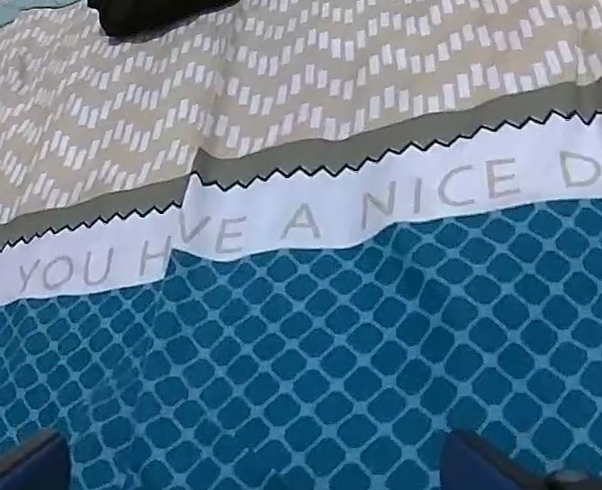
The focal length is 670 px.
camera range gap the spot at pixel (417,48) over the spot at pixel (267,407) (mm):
106
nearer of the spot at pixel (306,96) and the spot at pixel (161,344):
spot at pixel (161,344)
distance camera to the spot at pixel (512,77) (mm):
271
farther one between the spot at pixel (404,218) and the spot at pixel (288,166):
spot at pixel (288,166)
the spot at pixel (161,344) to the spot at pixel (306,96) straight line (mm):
146
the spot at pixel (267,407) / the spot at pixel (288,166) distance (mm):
117
